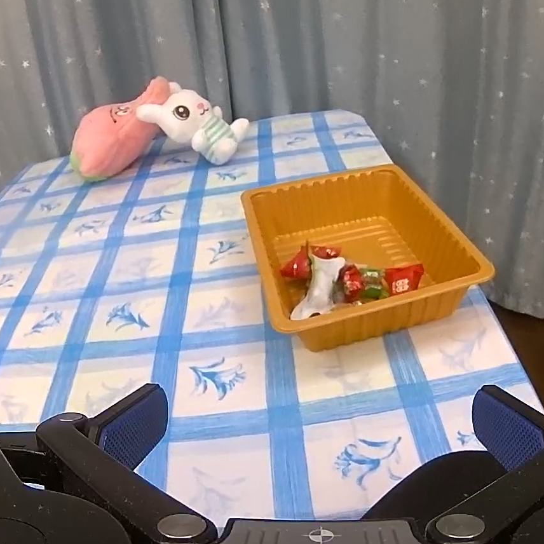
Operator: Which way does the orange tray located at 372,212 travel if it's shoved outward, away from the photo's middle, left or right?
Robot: right
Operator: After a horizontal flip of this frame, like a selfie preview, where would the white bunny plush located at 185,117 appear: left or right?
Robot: right
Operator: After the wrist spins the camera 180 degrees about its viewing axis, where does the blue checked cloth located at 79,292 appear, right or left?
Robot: right
